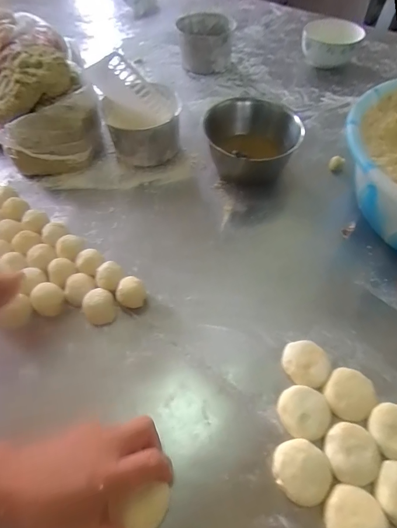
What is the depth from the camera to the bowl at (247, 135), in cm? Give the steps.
Opposite edges: (204, 132), (304, 132)
True span parallel to the image plane ≈ 18.5 cm
Span in the image = 304 − 204 = 100 px
Focal length ≈ 330 px
Distance from the camera = focal length × true span / span in the image = 330 × 18.5 / 100 = 61.0 cm
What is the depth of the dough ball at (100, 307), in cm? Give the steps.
Opposite edges: (98, 287), (98, 326)
True span parallel to the image plane ≈ 5.4 cm
Span in the image = 326 − 287 = 39 px
Distance from the camera = focal length × true span / span in the image = 330 × 5.4 / 39 = 45.7 cm
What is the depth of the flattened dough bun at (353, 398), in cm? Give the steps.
Opposite edges: (327, 380), (372, 409)
True span parallel to the image plane ≈ 6.4 cm
Span in the image = √((372 − 327)² + (409 − 380)²) = 54 px
Distance from the camera = focal length × true span / span in the image = 330 × 6.4 / 54 = 39.1 cm
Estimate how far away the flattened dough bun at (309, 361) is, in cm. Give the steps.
Opposite edges: (281, 364), (331, 364)
True span parallel to the image plane ≈ 6.3 cm
Span in the image = 331 − 281 = 50 px
Distance from the camera = focal length × true span / span in the image = 330 × 6.3 / 50 = 41.6 cm
